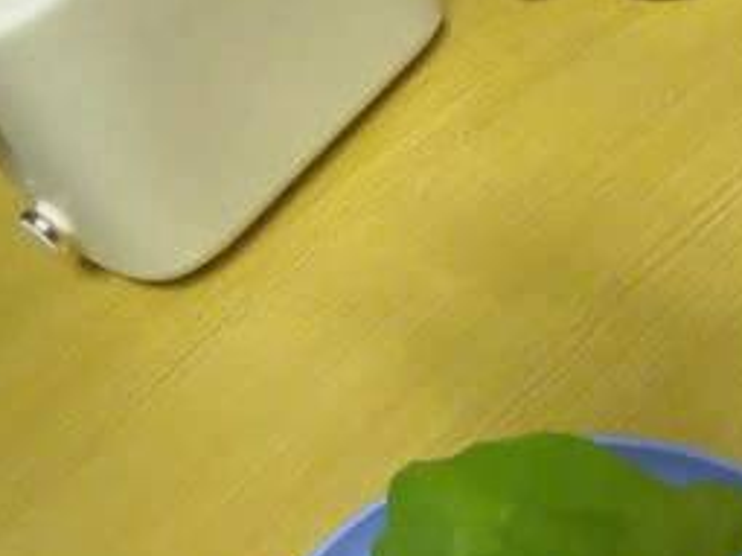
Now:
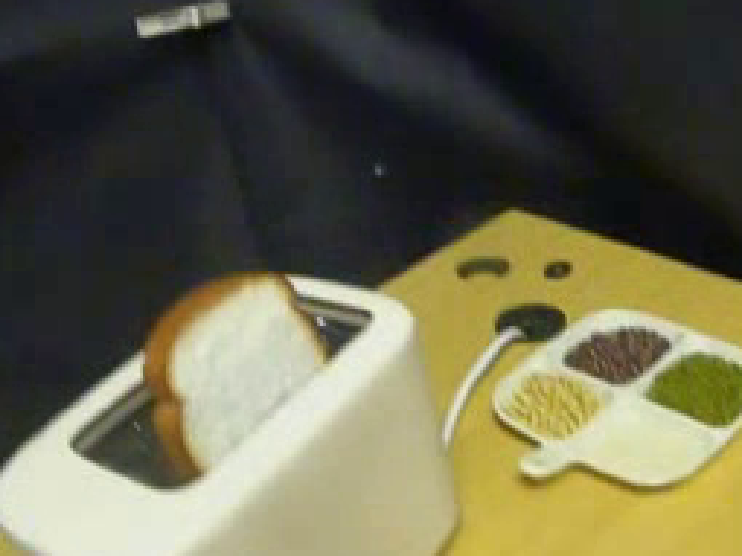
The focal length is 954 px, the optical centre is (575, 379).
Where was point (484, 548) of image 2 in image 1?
[468, 55]
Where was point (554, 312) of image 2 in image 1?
out of view
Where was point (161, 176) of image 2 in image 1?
out of view
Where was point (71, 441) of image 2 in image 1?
out of view
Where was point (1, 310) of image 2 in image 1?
out of view
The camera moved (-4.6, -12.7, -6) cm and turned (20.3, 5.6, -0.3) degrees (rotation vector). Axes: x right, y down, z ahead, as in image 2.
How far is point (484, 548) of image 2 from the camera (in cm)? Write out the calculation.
Same point in image 1: (468, 55)
Lens distortion: too large to triangulate
Depth ≈ 54.7 cm
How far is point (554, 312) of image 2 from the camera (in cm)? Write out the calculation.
Same point in image 1: out of view, so can't triangulate
Depth ≈ 76.6 cm
